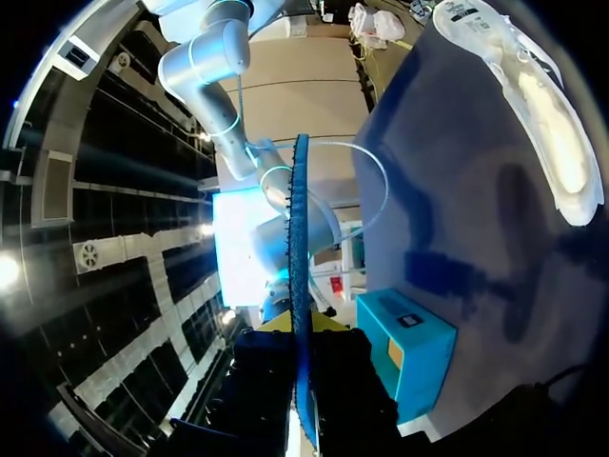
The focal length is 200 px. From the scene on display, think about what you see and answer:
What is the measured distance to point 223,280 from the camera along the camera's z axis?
1.66 meters

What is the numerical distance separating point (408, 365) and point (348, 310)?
79.49 inches

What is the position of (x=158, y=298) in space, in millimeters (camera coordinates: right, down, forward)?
(-3851, 1741, 4154)

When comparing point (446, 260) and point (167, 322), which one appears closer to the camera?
point (446, 260)

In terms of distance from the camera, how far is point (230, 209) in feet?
5.52

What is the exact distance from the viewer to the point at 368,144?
2.316 ft

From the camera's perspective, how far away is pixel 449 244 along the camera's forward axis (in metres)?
0.34

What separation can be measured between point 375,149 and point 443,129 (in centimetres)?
38.4

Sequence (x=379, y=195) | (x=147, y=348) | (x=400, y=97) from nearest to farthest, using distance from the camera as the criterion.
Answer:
(x=400, y=97)
(x=379, y=195)
(x=147, y=348)

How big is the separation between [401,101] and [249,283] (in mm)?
1656

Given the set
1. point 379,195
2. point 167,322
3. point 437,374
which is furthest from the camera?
point 167,322

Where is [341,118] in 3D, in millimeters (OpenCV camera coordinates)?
(436, -1303, 1997)

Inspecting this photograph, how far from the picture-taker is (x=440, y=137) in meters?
0.31

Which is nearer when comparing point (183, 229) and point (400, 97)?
point (400, 97)

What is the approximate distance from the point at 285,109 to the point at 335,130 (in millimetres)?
607

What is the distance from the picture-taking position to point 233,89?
188.2 centimetres

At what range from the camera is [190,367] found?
4704 mm

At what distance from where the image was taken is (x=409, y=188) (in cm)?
48.2

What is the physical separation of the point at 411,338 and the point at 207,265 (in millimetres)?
7132

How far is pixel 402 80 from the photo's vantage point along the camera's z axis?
36.1cm

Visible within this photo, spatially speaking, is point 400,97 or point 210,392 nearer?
point 400,97

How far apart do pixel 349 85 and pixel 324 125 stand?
28.43 inches

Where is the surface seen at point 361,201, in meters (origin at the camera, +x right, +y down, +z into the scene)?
(0.276, -0.151, 0.919)
